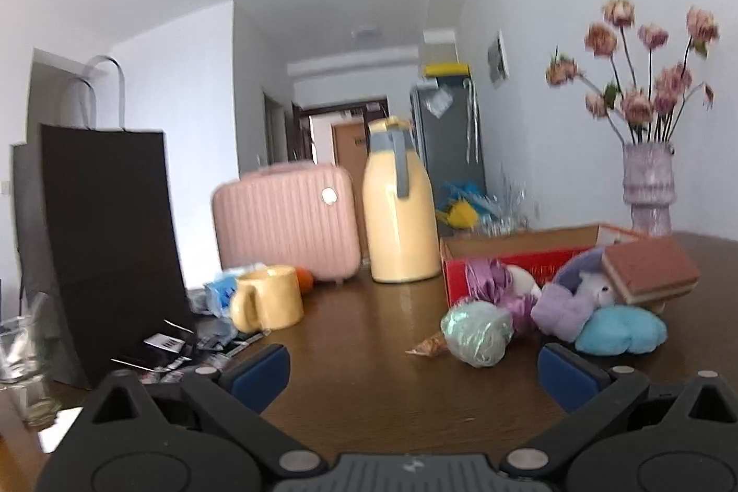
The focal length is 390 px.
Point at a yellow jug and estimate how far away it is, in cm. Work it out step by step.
Pixel: (400, 210)
Opposite edges: (363, 204), (432, 195)
Size in the image = √((432 − 363)² + (204 − 195)²) = 70 px
True size ≈ 13.7 cm
Distance = focal length × true size ÷ size in the image = 390 × 13.7 ÷ 70 = 76.3 cm
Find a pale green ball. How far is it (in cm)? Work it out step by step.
Pixel: (477, 330)
Opposite edges: (444, 317), (507, 346)
Size in the image = √((507 − 444)² + (346 − 317)²) = 69 px
True size ≈ 6.7 cm
Distance = focal length × true size ÷ size in the image = 390 × 6.7 ÷ 69 = 37.9 cm
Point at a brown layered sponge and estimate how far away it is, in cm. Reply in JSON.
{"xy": [651, 270], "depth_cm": 36.1}
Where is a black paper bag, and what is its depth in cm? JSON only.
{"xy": [113, 236], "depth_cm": 40.8}
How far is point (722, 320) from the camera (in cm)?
34.9
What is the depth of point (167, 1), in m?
2.203
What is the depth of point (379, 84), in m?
4.813
